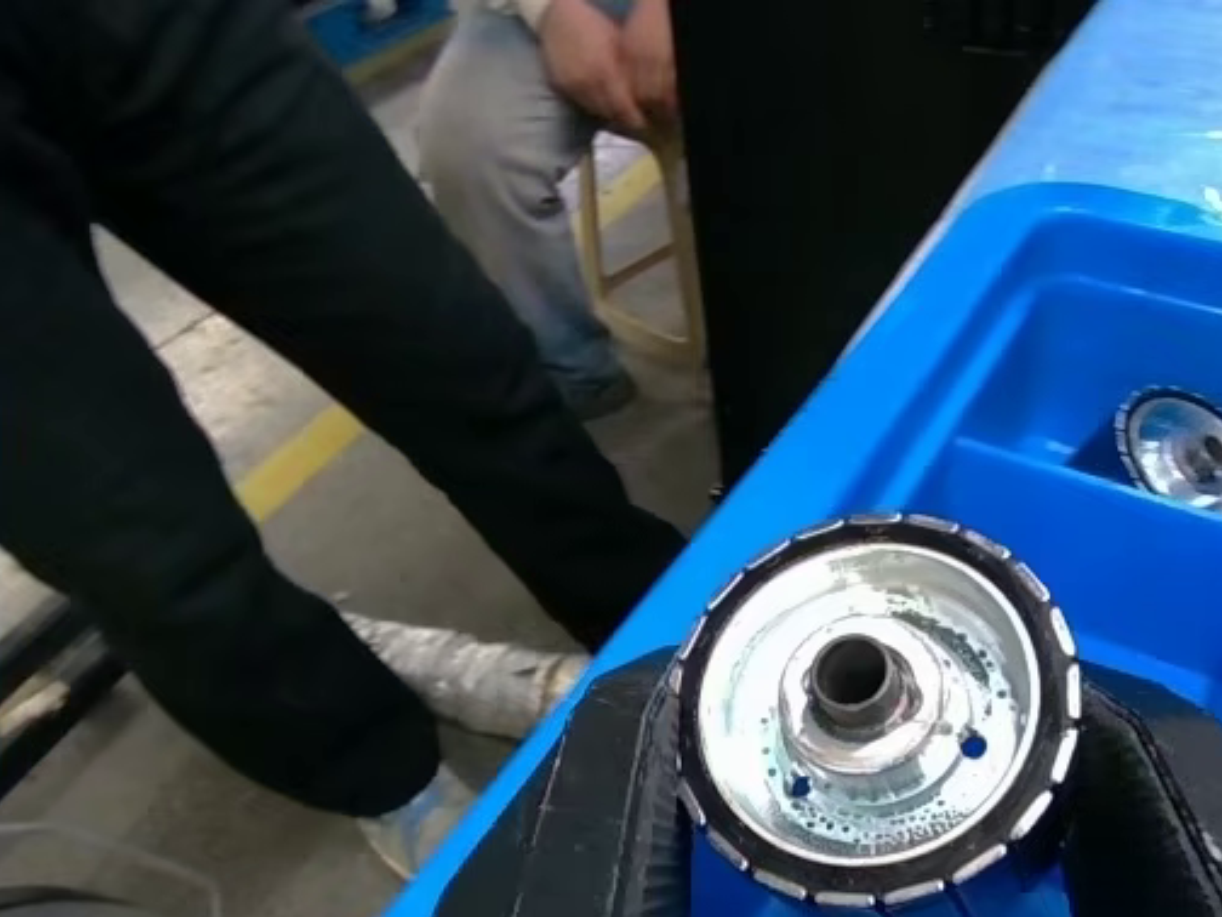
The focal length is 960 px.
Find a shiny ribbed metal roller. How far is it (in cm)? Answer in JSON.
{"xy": [878, 680], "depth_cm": 8.5}
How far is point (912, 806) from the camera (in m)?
0.081
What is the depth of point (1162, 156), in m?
0.316
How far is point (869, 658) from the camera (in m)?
0.084
